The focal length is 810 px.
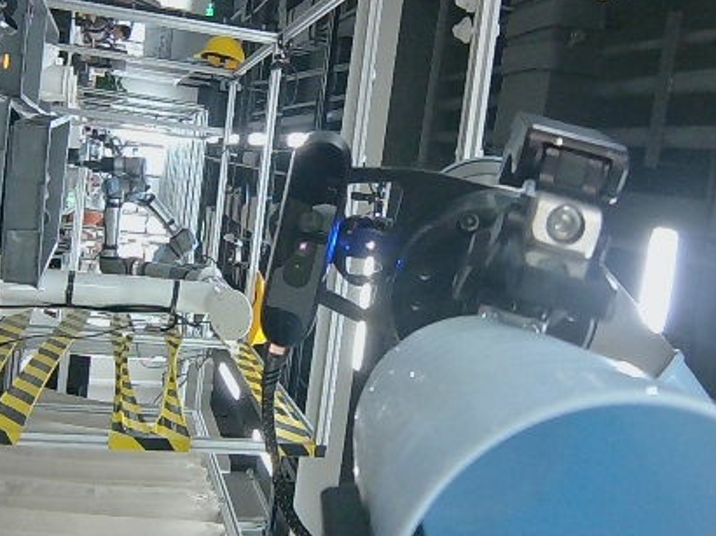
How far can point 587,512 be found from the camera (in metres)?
0.18

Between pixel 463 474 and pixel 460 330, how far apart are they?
0.127 feet

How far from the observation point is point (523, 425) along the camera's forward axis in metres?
0.12

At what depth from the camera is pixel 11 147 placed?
6.037 feet

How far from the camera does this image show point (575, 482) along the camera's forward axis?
0.18 m

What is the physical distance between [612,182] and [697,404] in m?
0.10

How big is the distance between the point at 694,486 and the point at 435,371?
5.4 centimetres

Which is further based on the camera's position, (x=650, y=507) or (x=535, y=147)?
(x=535, y=147)

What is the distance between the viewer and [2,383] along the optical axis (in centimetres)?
227.3

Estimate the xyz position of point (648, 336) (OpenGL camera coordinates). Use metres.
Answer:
(0.145, -0.034, -0.419)

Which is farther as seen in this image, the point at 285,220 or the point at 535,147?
the point at 285,220

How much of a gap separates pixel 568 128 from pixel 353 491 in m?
0.13

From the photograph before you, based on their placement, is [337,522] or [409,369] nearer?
[337,522]

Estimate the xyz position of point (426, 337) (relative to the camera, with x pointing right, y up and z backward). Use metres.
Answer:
(0.015, -0.016, -0.185)

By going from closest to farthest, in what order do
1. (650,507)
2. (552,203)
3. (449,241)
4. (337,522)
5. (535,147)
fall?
(337,522) < (650,507) < (552,203) < (535,147) < (449,241)

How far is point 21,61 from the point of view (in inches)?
82.60

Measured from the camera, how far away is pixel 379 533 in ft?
0.45

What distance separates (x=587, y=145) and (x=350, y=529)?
0.450ft

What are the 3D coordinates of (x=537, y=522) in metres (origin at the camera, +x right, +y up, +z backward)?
(0.041, -0.058, -0.190)

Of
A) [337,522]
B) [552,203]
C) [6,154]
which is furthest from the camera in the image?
[6,154]

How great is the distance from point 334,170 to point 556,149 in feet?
0.37

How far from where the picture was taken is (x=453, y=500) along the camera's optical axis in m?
0.20

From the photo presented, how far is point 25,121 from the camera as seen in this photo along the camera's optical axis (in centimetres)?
184.9
